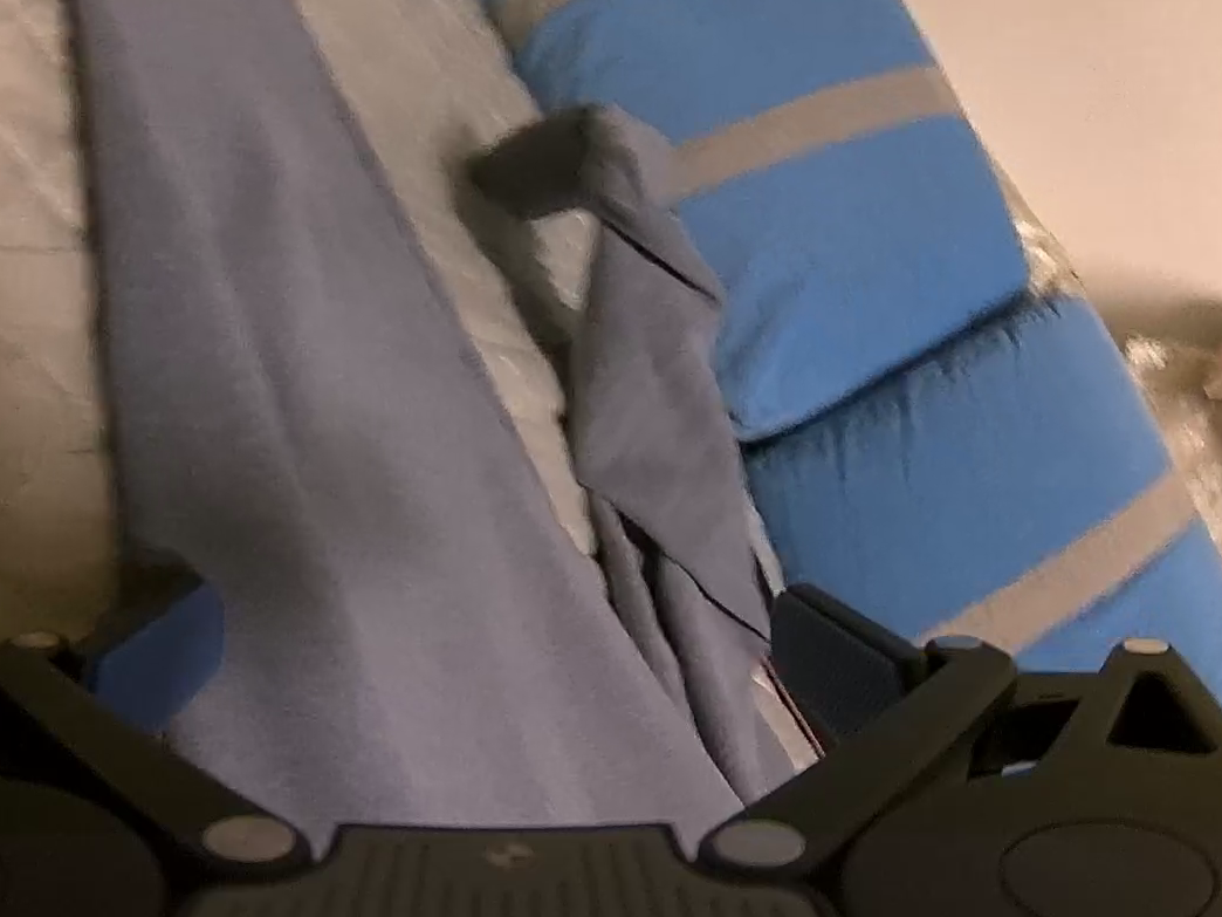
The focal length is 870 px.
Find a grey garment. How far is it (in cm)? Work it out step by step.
Location: (653, 440)
Endpoints: (579, 481), (731, 432)
Size in pixels = sqrt((731 - 579)^2 + (481 - 432)^2) = 160 px
Physical size: about 7.3 cm
Distance = focal length * physical size / size in pixels = 870 * 7.3 / 160 = 39.7 cm
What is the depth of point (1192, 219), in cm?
75.4
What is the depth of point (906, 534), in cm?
54.0
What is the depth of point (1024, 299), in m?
0.63
